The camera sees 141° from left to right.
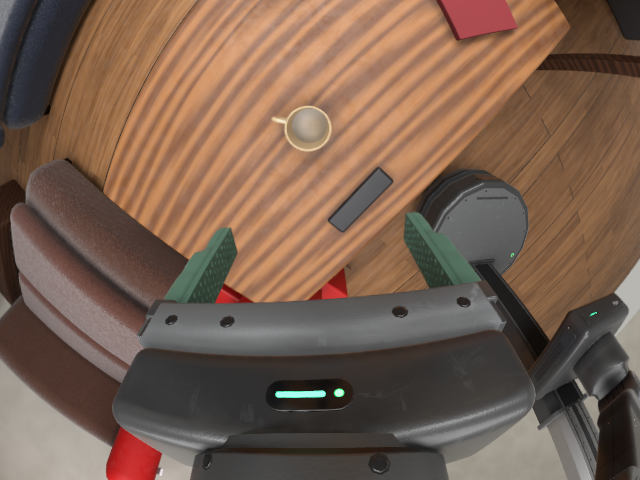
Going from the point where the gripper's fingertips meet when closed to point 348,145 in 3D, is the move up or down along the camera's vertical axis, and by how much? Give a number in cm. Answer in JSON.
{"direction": "up", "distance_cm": 22.7}

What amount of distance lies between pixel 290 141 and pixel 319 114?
0.397 ft

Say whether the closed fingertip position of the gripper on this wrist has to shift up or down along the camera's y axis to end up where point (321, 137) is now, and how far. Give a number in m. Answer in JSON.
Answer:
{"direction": "up", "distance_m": 0.241}

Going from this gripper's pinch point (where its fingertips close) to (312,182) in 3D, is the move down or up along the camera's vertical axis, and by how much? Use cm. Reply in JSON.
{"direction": "up", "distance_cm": 14.2}

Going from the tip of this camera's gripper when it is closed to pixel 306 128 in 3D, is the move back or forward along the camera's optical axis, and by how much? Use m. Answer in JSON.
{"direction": "forward", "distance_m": 0.414}

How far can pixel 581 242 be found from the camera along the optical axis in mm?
1256

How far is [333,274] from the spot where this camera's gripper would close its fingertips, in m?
0.639

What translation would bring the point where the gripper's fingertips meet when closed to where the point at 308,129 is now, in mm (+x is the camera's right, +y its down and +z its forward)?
(-26, -258, 415)

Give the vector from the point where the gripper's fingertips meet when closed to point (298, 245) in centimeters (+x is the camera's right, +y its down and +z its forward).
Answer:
(-6.0, 2.0, 57.7)

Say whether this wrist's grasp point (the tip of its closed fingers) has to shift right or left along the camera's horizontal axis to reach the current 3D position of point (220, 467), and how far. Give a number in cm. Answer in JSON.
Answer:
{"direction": "left", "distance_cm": 1.7}

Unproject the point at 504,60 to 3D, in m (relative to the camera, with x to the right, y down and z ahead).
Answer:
(0.503, -0.489, 0.459)

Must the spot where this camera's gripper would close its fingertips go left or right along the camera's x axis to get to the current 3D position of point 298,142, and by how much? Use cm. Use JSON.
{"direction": "left", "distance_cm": 4.8}

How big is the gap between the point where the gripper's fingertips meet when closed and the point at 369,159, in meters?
0.512

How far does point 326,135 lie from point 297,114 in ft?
0.317

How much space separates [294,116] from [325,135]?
0.087 m

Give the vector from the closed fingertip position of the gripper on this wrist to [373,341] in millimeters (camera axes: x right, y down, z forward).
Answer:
(15, 30, -102)

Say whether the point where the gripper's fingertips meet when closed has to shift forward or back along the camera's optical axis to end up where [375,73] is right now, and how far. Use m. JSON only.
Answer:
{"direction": "forward", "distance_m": 0.350}

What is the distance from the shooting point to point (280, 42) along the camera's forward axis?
47.6cm

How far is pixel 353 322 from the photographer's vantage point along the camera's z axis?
0.223ft

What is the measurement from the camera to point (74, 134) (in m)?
0.914
